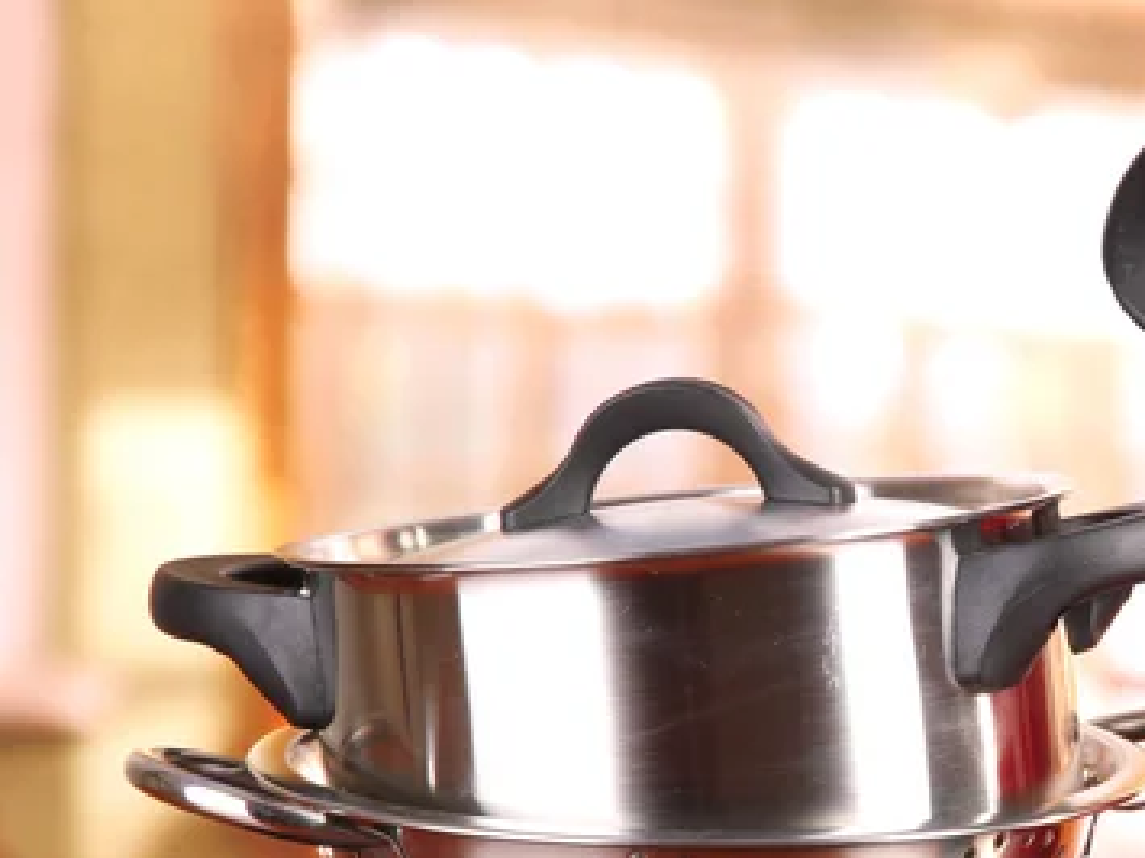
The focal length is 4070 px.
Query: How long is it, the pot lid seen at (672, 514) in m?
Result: Roughly 0.203 meters.
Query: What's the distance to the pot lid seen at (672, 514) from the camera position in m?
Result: Roughly 1.062 meters.
